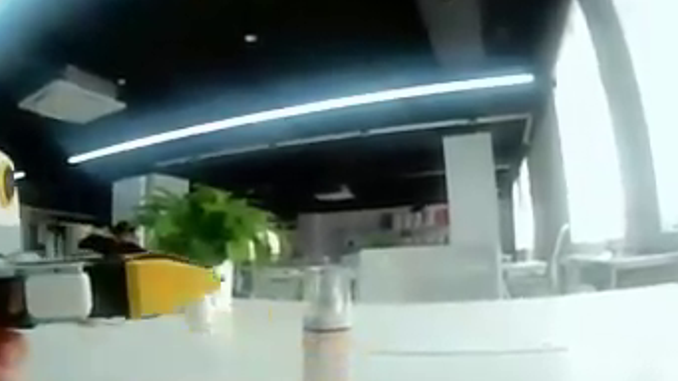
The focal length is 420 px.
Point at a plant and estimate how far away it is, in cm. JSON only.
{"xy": [203, 225], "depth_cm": 95.7}
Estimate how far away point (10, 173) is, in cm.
21.8
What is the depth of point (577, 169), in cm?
306.7
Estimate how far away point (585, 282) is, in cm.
173.3
